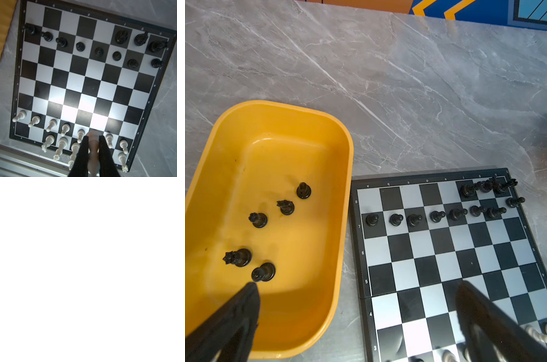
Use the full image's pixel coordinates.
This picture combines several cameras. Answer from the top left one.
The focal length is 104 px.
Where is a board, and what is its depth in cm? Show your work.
Pixel: (91, 86)
Edges: (63, 151), (100, 11)
Span in the image = sqrt((100 - 63)^2 + (151 - 11)^2) = 145 px
Real span: about 27.7 cm
Distance = focal length * real span / span in the image = 104 * 27.7 / 145 = 19.9 cm
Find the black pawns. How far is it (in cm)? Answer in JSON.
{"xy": [80, 46], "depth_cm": 18.5}
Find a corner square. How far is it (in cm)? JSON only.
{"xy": [21, 129], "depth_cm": 22.9}
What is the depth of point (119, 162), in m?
0.228
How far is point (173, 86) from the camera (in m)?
0.209
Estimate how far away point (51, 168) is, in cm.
27.3
